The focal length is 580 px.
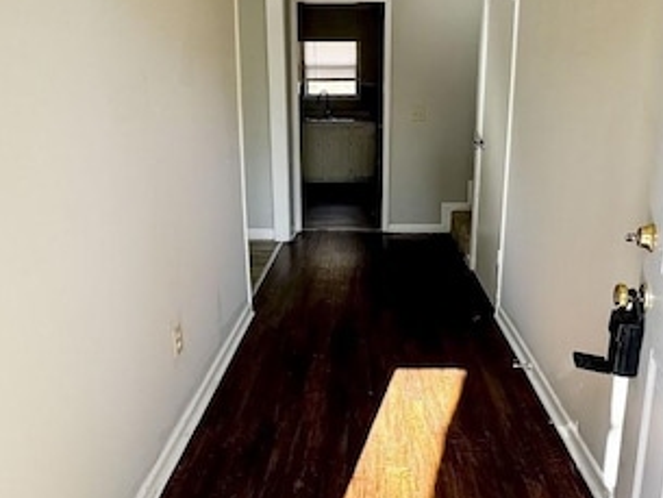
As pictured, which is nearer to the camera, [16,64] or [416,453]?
[16,64]

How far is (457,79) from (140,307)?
3679 mm

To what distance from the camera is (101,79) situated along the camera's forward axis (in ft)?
4.94

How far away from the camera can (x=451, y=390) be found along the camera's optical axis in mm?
2561

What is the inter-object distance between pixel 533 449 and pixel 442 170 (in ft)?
10.3

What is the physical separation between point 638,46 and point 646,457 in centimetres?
109

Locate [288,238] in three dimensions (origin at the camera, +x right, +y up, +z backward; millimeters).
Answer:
(-345, 104, -4853)

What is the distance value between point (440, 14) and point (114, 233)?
148 inches

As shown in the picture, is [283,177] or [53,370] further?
[283,177]

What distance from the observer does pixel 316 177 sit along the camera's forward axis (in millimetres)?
7237

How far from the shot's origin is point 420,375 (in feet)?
8.81

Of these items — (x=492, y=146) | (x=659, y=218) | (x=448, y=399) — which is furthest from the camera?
(x=492, y=146)

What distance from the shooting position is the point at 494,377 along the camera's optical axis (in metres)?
2.66

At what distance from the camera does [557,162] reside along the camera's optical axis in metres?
2.22

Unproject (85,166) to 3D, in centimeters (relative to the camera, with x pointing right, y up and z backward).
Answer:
(-60, 21, -145)

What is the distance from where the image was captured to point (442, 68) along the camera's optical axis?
15.3 feet

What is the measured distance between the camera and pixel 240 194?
9.94ft

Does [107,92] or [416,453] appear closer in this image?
[107,92]

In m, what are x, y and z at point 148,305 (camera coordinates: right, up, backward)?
(-0.57, -0.17, -1.88)

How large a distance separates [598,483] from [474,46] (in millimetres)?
3687

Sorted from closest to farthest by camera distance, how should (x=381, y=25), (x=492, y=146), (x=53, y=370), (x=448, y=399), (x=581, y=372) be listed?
(x=53, y=370), (x=581, y=372), (x=448, y=399), (x=492, y=146), (x=381, y=25)

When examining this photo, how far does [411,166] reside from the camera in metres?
4.91

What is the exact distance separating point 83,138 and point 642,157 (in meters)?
1.46
